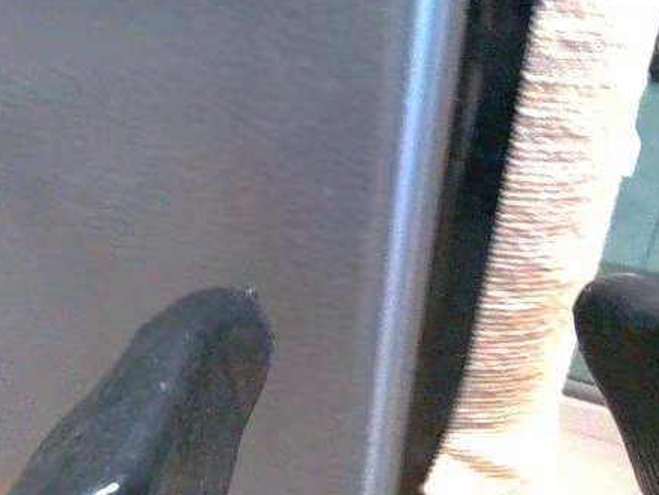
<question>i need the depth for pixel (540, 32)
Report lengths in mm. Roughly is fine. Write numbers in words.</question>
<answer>One hundred six millimetres.</answer>
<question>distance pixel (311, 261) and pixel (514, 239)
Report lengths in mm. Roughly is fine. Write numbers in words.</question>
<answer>Forty-seven millimetres.</answer>
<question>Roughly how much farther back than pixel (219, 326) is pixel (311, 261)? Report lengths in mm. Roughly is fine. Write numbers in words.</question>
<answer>Sixty-four millimetres.</answer>
